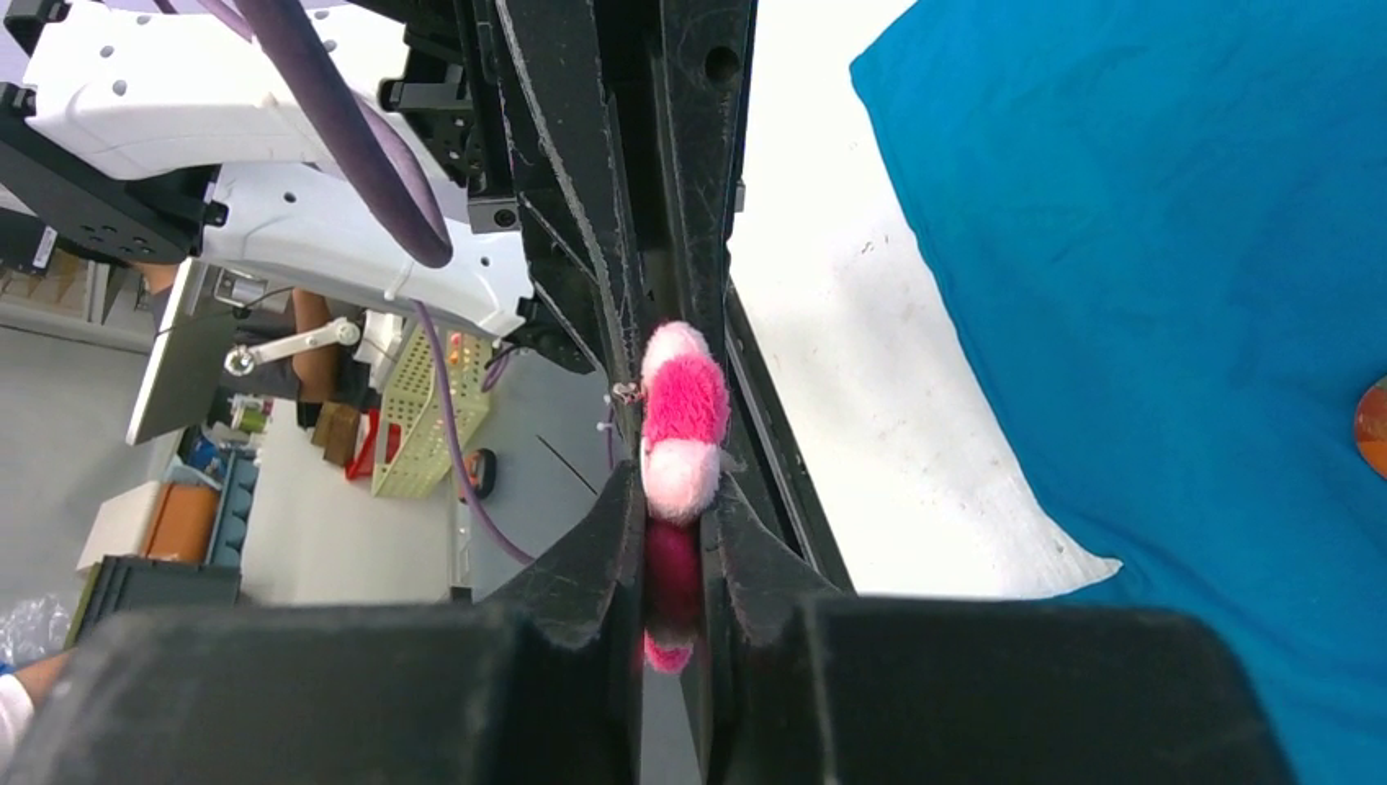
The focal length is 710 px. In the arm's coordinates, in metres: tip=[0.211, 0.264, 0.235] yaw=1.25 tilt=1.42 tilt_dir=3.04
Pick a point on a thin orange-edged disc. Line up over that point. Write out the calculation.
Thin orange-edged disc: at (1369, 421)
Where the gripper would land: (1156, 584)
Gap right in the image ≈ 0.078 m
Gap up in the image ≈ 0.041 m
Image right, in the arm's axes = (cos(yaw), sin(yaw)) = (cos(1.25), sin(1.25)) = (0.315, 0.949)
Image up, in the arm's axes = (-sin(yaw), cos(yaw)) = (-0.949, 0.315)
Move = gap right × image right + gap up × image up = 0.078 × (0.315, 0.949) + 0.041 × (-0.949, 0.315) = (-0.014, 0.087) m
Target = tip + move = (0.211, 0.264) + (-0.014, 0.087) = (0.197, 0.351) m
Distance to move = √((-0.014)² + 0.087²) = 0.088 m
Lined up to begin with (within 0.02 m)? 0.088 ≥ 0.02, so no
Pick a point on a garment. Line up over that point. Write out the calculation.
Garment: at (1134, 143)
Where the gripper would land: (1156, 584)
Gap right in the image ≈ 0.043 m (measured in the arm's xy plane; from this camera angle, the point appears left of the landing spot)
Gap up in the image ≈ 0.189 m
Image right, in the arm's axes = (cos(yaw), sin(yaw)) = (cos(1.25), sin(1.25)) = (0.315, 0.949)
Image up, in the arm's axes = (-sin(yaw), cos(yaw)) = (-0.949, 0.315)
Move = gap right × image right + gap up × image up = 0.043 × (0.315, 0.949) + 0.189 × (-0.949, 0.315) = (-0.166, 0.100) m
Target = tip + move = (0.211, 0.264) + (-0.166, 0.100) = (0.045, 0.364) m
Distance to move = √((-0.166)² + 0.100²) = 0.194 m
Lined up to begin with (within 0.02 m)? 0.194 ≥ 0.02, so no
